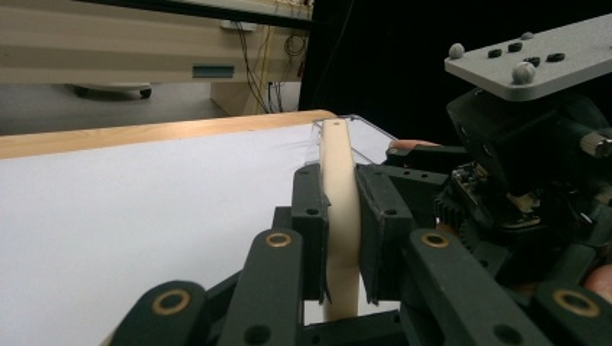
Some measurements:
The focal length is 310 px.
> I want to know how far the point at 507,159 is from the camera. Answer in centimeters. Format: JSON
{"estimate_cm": 10.7}
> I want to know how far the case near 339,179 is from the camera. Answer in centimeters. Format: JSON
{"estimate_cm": 10.5}
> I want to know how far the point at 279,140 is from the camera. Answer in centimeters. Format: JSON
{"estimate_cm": 53.8}
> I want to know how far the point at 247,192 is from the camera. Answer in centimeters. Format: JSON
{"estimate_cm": 39.8}
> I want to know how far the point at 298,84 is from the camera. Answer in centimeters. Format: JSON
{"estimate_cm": 197.5}
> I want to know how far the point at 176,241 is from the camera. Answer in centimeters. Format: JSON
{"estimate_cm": 30.8}
